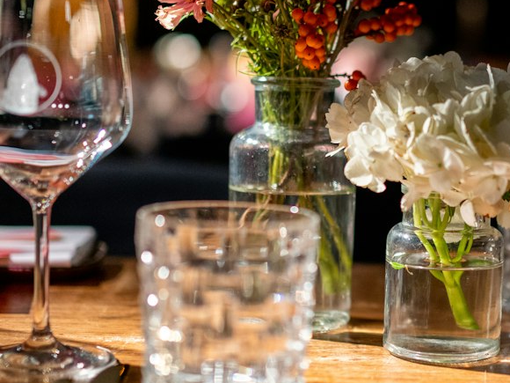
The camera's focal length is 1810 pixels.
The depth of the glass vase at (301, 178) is 104.1 cm.
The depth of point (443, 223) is 97.7 cm.
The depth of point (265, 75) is 103.6 cm.
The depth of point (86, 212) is 166.0 cm.
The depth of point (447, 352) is 98.6 cm.
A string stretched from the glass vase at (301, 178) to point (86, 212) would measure 66.5 cm.
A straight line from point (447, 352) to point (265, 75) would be 19.2 cm long.
